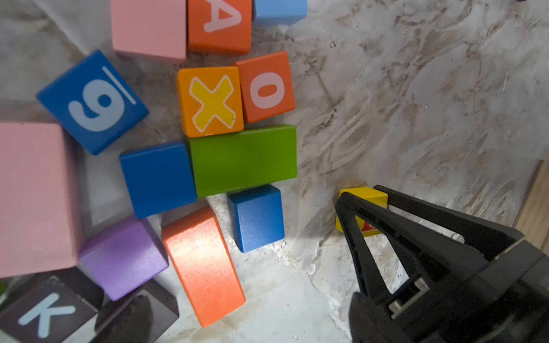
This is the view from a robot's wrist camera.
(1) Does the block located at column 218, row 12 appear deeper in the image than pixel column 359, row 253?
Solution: no
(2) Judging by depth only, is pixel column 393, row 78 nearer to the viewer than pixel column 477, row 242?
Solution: no
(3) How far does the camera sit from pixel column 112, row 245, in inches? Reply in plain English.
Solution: Roughly 4.2 inches from the viewpoint.
